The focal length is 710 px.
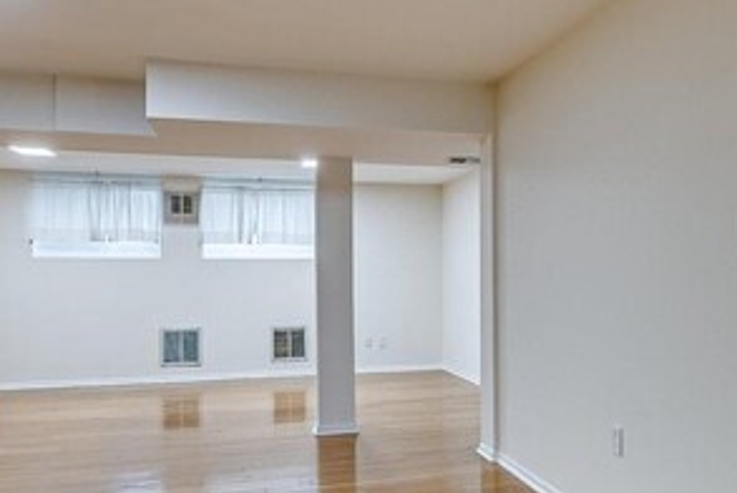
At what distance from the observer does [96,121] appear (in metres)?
4.49

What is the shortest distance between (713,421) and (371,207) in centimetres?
652

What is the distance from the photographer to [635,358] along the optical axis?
2.65 m

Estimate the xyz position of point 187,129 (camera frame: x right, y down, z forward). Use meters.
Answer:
(-0.97, -0.65, 4.30)

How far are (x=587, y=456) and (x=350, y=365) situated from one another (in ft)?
7.97

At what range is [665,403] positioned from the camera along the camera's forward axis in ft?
7.99

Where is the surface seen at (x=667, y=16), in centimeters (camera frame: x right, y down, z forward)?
(109, -84, 246)

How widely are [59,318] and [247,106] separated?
4831 millimetres

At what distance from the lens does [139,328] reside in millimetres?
8030

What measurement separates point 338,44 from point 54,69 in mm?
1703

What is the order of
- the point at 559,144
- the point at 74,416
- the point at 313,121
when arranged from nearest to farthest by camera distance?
the point at 559,144 → the point at 313,121 → the point at 74,416

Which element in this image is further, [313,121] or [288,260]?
[288,260]

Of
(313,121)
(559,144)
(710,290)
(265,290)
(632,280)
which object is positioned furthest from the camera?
(265,290)

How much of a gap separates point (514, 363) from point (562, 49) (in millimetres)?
1727

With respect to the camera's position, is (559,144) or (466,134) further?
(466,134)

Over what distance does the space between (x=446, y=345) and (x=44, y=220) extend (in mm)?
4387

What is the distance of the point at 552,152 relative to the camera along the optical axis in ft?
11.3

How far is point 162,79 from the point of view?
399 cm

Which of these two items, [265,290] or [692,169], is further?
[265,290]

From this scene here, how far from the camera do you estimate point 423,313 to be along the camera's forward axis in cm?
854

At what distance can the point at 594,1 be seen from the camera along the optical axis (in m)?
2.89

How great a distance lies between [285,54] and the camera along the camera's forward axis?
3787mm

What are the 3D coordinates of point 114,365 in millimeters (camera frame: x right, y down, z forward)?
(-2533, 1255, 8001)
